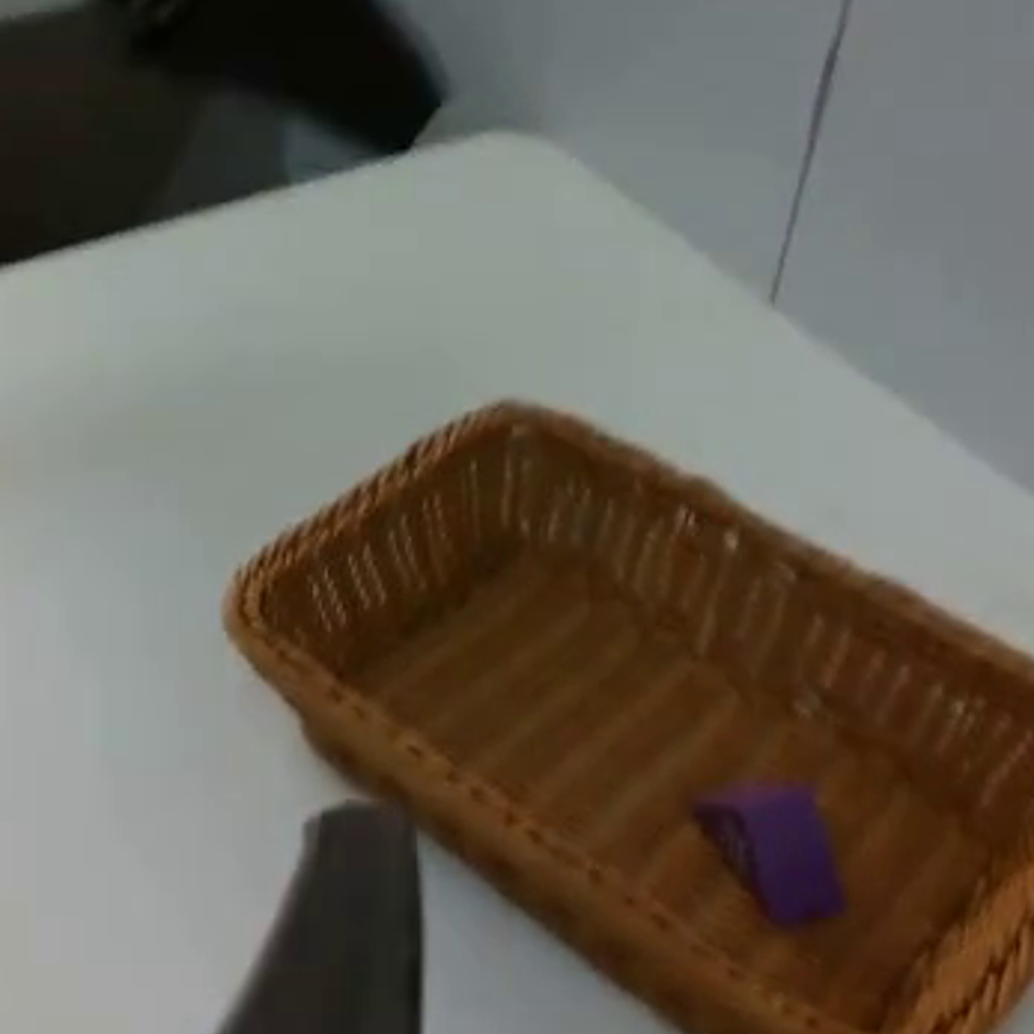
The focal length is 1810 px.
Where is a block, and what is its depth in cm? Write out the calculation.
Position in the image: (770, 832)
Opposite edges: (747, 787), (801, 922)
Size in pixels = √((801 - 747)² + (922 - 787)²) = 145 px
Real size ≈ 5.0 cm
Distance from the camera = focal length · real size / size in pixels = 1810 · 5.0 / 145 = 62.4 cm
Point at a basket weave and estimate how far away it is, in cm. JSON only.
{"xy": [537, 633], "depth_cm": 75.6}
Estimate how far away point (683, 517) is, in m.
0.737
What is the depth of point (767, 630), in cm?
72.5
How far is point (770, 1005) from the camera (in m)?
0.549
